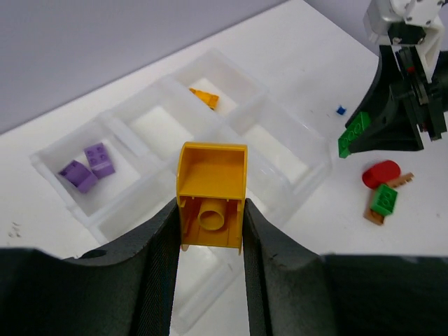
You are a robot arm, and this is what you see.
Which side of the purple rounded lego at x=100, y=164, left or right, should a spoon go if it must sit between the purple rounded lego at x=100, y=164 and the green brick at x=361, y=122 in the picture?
Right.
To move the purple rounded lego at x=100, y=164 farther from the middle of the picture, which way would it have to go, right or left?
Left.
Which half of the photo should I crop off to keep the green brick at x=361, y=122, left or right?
Left.
